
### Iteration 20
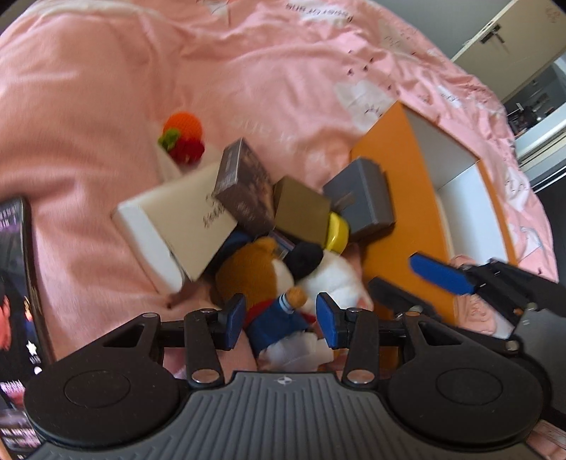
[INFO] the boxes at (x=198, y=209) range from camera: 166 mm.
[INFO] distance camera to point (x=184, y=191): 161 mm.
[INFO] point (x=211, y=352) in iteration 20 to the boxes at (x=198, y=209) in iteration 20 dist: 115 mm.
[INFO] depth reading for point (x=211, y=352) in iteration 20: 70 mm.

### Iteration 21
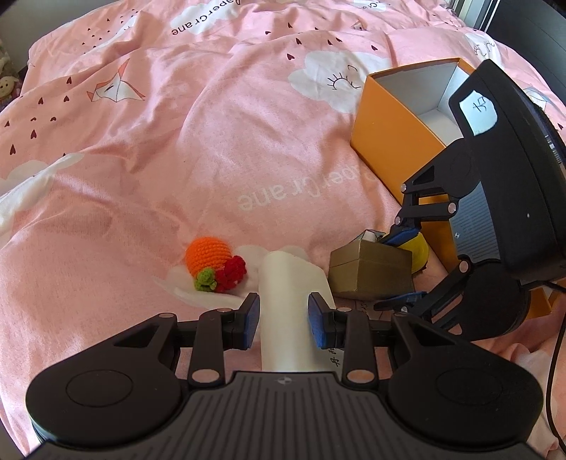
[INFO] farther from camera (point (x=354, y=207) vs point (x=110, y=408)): Point (x=354, y=207).
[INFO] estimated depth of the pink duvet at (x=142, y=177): 246 mm.
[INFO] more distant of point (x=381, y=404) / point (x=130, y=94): Point (x=130, y=94).
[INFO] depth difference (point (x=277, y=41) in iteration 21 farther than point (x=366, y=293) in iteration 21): 130 mm.
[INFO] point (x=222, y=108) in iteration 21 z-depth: 279 mm.
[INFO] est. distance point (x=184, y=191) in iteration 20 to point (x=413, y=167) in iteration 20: 204 mm.
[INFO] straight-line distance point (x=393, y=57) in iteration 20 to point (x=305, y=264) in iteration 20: 601 mm.
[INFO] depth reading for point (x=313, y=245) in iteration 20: 213 mm.
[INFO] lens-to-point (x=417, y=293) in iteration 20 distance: 201 mm.
